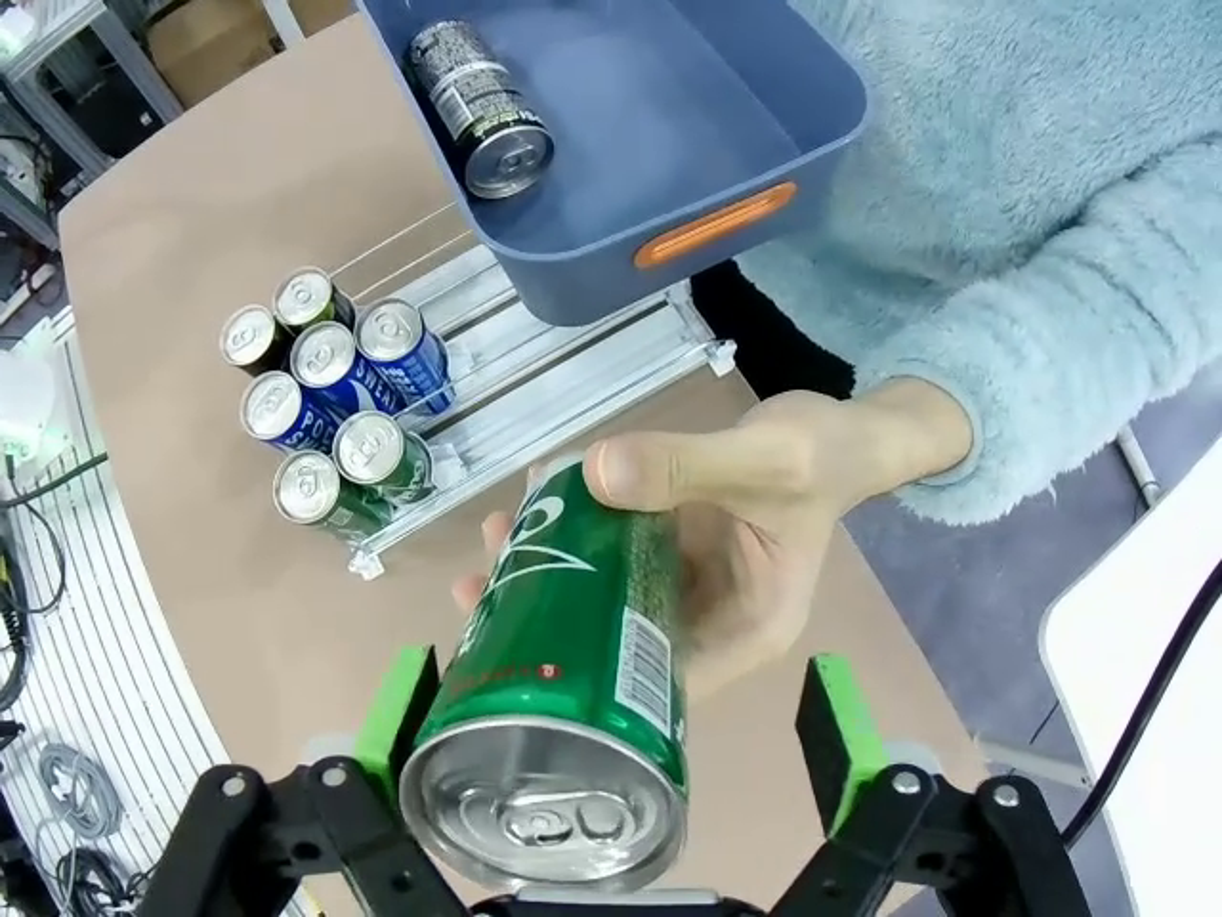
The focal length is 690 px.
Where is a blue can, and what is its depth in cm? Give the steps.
Location: (409, 354)
Opposite edges: (387, 377), (433, 334)
Size in pixels = sqrt((433 - 387)^2 + (377 - 334)^2) = 63 px
True size ≈ 4.7 cm
Depth = focal length * true size / size in pixels = 690 * 4.7 / 63 = 51.5 cm
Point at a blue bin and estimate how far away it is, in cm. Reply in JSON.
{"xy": [701, 119], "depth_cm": 37.3}
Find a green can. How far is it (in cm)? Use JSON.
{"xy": [312, 495], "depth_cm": 44.7}
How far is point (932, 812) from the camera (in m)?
0.09
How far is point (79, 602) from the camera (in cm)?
69.8
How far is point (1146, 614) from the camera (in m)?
0.57
